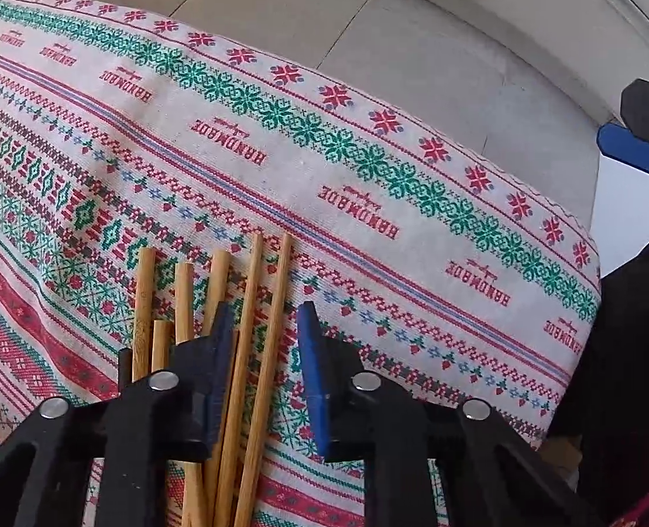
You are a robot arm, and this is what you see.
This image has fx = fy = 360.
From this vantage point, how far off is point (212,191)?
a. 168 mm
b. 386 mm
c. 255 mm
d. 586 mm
a
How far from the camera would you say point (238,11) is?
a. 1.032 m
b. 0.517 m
b
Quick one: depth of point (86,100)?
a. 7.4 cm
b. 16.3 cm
b
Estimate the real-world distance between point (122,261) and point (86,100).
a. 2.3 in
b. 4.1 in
b
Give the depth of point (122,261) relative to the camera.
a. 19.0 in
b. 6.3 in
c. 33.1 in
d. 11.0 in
b
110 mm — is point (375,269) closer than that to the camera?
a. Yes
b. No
b
